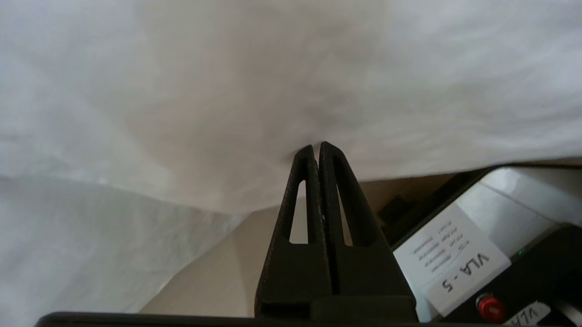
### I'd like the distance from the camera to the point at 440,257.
33 cm

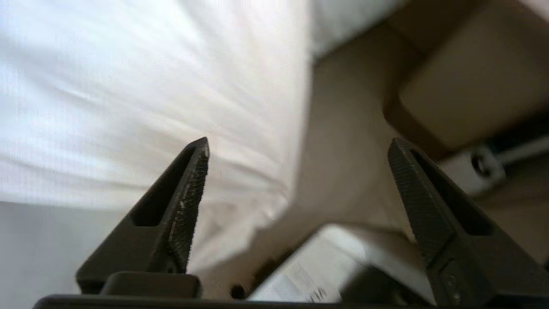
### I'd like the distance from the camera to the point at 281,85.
26 cm

